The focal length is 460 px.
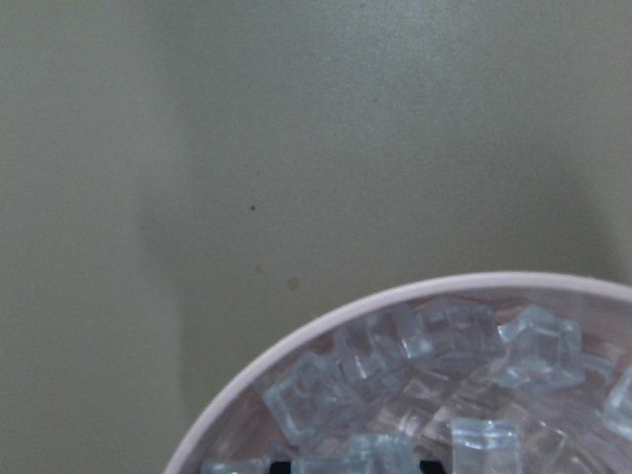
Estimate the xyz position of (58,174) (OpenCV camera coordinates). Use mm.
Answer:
(-126, -30, 223)

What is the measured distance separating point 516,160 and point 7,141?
243 mm

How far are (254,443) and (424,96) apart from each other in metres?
0.17

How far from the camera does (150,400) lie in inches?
8.73

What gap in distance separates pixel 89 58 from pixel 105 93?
0.02 m

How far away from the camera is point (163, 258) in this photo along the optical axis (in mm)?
219

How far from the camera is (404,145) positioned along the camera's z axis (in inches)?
8.15

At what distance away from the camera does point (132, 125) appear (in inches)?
8.61

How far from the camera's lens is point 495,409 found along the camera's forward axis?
0.636 feet

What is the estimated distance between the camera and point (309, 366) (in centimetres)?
19.8

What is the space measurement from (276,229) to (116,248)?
79 mm

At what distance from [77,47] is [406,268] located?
0.19 metres

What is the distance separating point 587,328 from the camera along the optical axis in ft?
0.63

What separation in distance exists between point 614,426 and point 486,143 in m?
0.13

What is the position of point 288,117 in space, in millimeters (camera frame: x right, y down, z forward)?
(-13, -55, 212)

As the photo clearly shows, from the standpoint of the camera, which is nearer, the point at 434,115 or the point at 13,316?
the point at 434,115

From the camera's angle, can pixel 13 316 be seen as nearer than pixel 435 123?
No

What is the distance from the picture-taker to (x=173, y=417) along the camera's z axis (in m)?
0.22

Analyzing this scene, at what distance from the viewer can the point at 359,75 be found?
0.21 metres

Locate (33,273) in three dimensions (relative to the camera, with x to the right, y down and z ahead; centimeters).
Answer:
(-14.1, 1.9, 22.6)

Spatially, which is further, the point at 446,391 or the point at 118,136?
the point at 118,136
